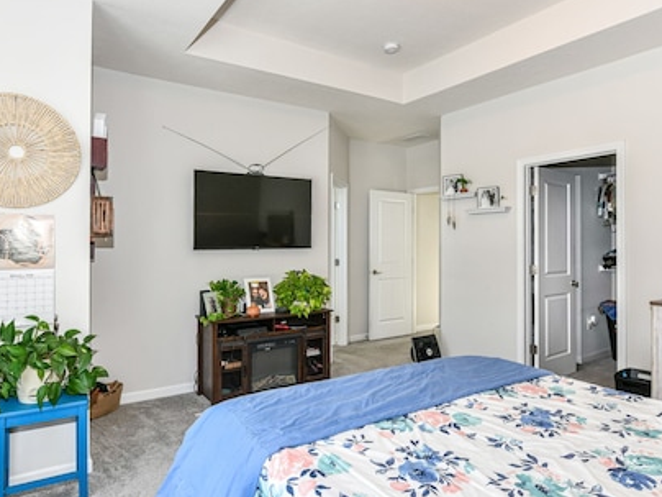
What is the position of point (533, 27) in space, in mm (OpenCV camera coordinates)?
(1378, -1520, 3175)

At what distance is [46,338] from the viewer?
2154 millimetres

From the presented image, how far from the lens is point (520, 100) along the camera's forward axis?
396 centimetres

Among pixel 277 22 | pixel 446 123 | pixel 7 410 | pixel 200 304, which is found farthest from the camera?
pixel 446 123

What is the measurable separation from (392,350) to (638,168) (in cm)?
307

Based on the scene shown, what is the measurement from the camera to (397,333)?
604cm

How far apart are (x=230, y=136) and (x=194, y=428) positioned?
114 inches

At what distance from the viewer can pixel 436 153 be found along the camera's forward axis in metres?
5.85

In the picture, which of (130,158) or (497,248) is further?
(497,248)

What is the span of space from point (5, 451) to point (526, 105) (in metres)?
4.21

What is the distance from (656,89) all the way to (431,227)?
11.6ft

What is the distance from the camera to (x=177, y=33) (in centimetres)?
284

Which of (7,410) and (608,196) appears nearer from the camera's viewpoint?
(7,410)

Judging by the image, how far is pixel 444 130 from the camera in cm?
462

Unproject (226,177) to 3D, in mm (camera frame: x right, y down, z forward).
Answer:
(-905, -611, 3909)

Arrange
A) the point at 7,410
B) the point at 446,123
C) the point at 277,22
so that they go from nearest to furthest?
the point at 7,410 → the point at 277,22 → the point at 446,123

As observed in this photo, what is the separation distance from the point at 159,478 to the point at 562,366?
11.9ft

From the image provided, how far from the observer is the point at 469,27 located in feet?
10.8

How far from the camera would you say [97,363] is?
11.3 ft

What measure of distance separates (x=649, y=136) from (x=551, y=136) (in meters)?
0.69

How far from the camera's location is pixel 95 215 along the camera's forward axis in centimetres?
260

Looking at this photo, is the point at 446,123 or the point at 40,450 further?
the point at 446,123

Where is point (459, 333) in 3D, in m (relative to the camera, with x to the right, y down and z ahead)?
(1.23, 0.81, 4.51)
